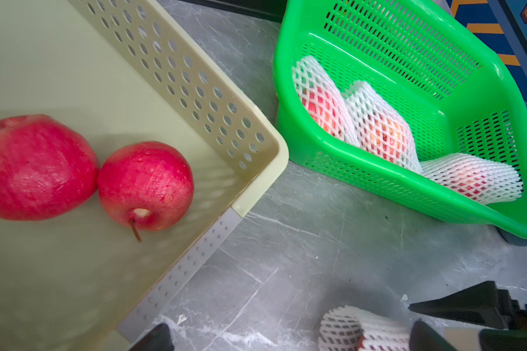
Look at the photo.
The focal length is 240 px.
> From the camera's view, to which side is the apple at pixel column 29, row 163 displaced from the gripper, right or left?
left
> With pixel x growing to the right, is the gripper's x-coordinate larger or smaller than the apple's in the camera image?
larger
